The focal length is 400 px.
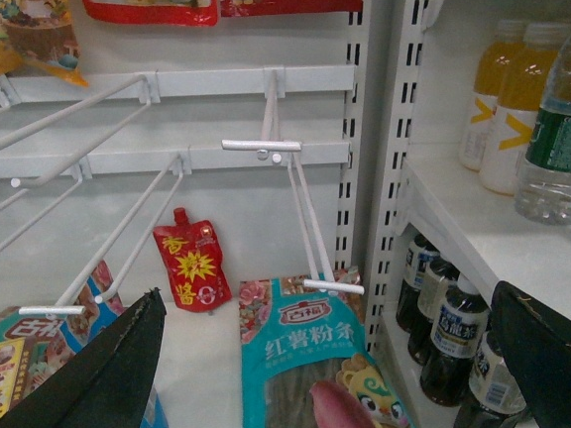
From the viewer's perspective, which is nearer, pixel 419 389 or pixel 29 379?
pixel 29 379

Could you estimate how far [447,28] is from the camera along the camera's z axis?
1.645 ft

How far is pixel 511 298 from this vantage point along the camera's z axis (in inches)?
3.61

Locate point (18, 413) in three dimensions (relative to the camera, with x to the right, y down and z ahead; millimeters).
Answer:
(-43, 32, 63)

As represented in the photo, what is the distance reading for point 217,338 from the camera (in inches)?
23.94

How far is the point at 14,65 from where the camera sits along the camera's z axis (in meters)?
0.452

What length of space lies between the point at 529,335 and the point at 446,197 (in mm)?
415

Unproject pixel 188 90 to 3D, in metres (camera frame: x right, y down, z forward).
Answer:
(-0.118, -0.150, 0.488)

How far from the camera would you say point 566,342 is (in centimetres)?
7.6

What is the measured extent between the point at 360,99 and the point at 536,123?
0.228m

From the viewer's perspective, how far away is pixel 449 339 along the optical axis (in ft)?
1.672

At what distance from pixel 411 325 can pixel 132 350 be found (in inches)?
25.44

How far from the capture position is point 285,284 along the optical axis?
26.29 inches

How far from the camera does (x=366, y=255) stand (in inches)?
27.07

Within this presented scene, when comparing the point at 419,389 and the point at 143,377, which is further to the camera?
the point at 419,389

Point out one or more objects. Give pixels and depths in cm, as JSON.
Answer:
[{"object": "teal snack bag", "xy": [315, 368], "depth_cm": 49.7}]

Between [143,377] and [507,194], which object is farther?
[507,194]

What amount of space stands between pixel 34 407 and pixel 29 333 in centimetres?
43.5
